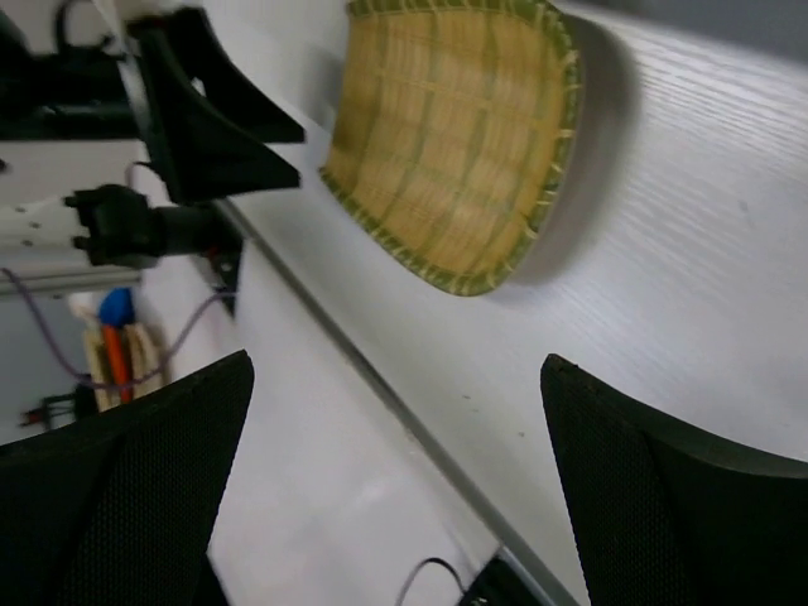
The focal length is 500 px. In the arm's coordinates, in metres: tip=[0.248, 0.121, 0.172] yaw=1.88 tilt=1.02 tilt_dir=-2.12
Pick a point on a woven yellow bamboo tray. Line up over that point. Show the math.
Woven yellow bamboo tray: pixel (461, 100)
Going straight down, the gripper lands at: (632, 300)
Error right in the picture ~ -0.111 m
Error up in the picture ~ 0.115 m
Picture right, in the arm's axes = (cos(yaw), sin(yaw)) = (cos(1.88), sin(1.88)) = (-0.304, 0.953)
Picture up, in the arm's axes = (-sin(yaw), cos(yaw)) = (-0.953, -0.304)
Move = error right * picture right + error up * picture up = -0.111 * (-0.304, 0.953) + 0.115 * (-0.953, -0.304) = (-0.076, -0.141) m
Target = tip + move = (0.248, 0.121) + (-0.076, -0.141) = (0.172, -0.020) m
Length of the move = sqrt((-0.076)**2 + (-0.141)**2) = 0.160 m
Lined up already (within 0.02 m)? 0.160 >= 0.02, so no
